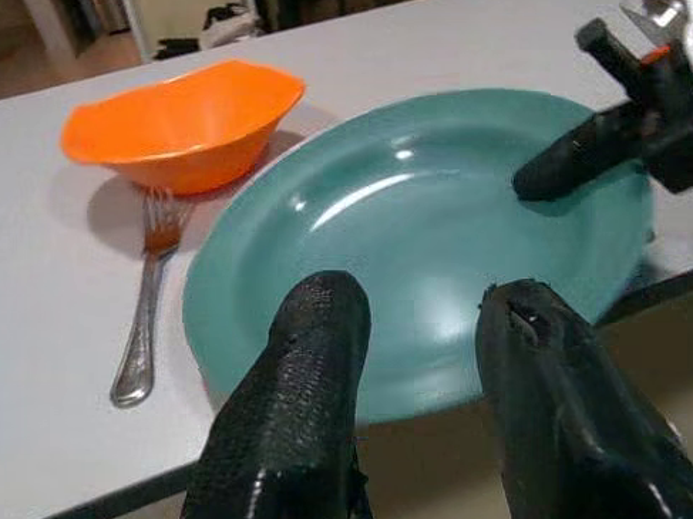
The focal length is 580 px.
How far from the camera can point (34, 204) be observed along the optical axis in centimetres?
48.7

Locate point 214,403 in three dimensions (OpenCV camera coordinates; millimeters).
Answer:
(-63, 69, 283)

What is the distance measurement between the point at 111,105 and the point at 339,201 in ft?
0.815

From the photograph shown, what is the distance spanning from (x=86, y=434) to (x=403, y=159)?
23.6 cm

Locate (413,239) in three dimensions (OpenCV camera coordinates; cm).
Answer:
(3.9, -1.1, 33.0)

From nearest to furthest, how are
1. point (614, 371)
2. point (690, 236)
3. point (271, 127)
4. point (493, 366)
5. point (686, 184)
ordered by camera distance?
point (614, 371) < point (493, 366) < point (686, 184) < point (690, 236) < point (271, 127)

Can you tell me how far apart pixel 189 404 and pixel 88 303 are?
12.2 centimetres

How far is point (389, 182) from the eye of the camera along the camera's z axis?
14.56 inches

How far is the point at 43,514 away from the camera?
0.253 metres

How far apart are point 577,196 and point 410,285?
0.325ft

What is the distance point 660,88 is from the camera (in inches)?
9.52

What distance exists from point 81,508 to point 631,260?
0.829 ft

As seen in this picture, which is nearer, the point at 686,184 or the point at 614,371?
the point at 614,371

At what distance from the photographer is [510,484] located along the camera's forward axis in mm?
80

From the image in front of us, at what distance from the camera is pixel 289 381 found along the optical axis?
0.219 ft

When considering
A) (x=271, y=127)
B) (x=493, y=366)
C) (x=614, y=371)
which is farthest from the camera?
(x=271, y=127)

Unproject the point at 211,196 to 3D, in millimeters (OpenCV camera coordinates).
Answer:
(-100, -47, 436)

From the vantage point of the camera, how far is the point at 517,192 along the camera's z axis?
321mm

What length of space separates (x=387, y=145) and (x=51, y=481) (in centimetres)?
25.9

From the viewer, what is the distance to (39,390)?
314 millimetres

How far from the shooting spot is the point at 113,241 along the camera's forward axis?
0.416 m

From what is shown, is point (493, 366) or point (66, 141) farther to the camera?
point (66, 141)

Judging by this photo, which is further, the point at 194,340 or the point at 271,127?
the point at 271,127
